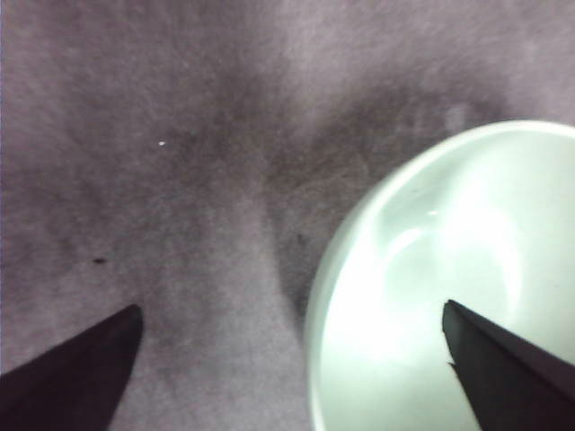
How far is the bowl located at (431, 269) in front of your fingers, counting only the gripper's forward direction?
Around 2.0 in
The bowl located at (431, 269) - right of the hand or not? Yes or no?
Yes
